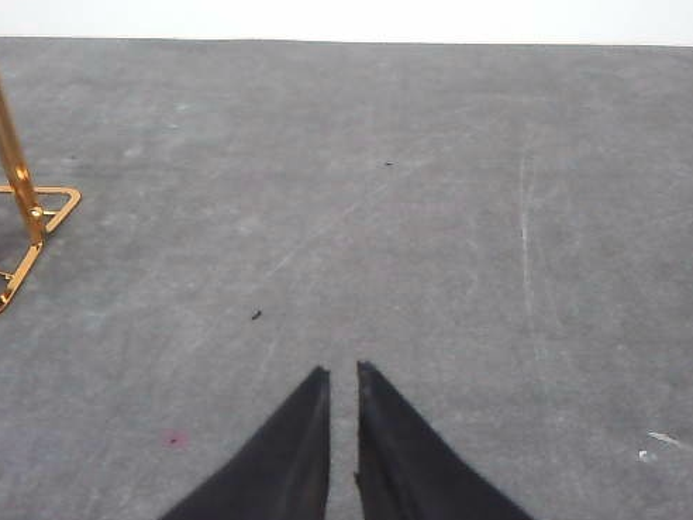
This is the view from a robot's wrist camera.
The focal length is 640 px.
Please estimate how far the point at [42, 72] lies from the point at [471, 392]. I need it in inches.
Roughly 20.2 inches.
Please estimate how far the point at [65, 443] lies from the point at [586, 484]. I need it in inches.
Roughly 7.8 inches.
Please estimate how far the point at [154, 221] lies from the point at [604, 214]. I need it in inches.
Roughly 10.8 inches.
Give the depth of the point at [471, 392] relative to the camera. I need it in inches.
Close to 10.8 inches.
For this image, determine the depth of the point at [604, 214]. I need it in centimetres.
It's about 39.5 centimetres away.
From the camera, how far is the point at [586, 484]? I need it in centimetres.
Close to 24.0 centimetres.
